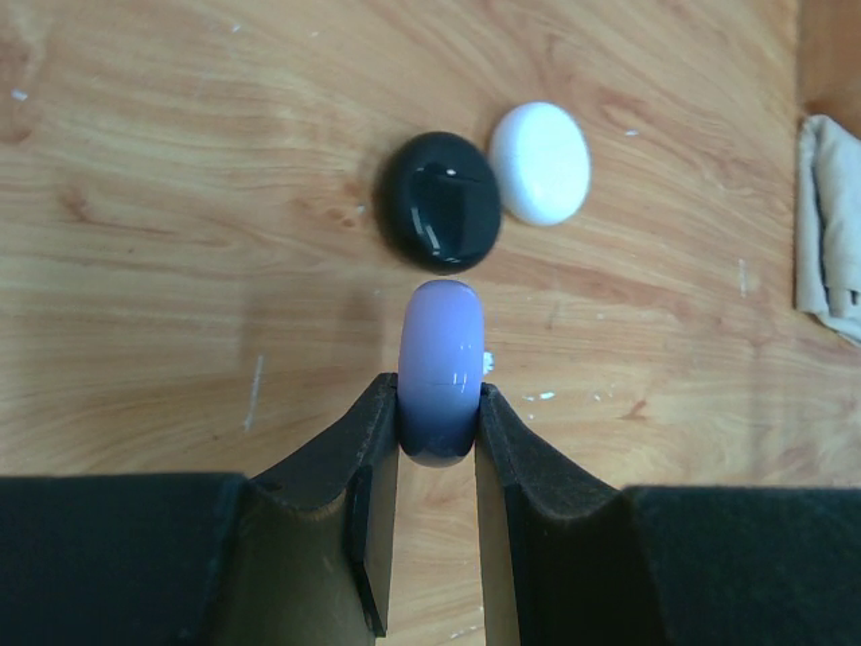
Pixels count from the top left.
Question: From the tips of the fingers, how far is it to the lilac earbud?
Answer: 0.031 m.

